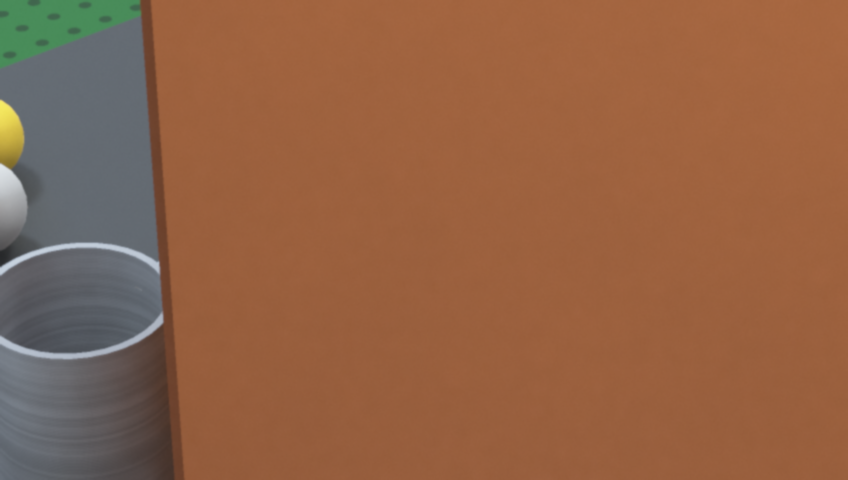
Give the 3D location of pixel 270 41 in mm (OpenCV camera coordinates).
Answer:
(-36, -47, 594)

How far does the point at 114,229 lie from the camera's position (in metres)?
1.12

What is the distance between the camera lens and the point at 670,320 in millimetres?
639

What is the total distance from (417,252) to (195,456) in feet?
0.29

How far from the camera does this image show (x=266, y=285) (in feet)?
2.08

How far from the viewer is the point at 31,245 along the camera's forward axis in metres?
1.10

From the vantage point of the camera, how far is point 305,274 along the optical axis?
24.89 inches

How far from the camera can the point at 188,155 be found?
61.3 centimetres

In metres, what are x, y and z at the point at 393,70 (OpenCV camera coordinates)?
(-0.007, -0.041, 0.598)

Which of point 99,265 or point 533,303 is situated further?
point 99,265

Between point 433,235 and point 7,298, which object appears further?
point 7,298

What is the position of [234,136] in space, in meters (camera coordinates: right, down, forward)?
(-0.046, -0.025, 0.609)

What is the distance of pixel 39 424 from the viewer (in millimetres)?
901

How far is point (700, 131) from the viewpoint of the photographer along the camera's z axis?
60.7cm

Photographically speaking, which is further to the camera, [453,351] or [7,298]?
[7,298]

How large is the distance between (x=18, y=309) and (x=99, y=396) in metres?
0.07

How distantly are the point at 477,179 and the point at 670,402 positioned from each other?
0.09 meters

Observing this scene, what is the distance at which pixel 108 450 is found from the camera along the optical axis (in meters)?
0.91

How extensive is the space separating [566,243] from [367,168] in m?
0.05

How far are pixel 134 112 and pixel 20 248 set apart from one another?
0.397 feet
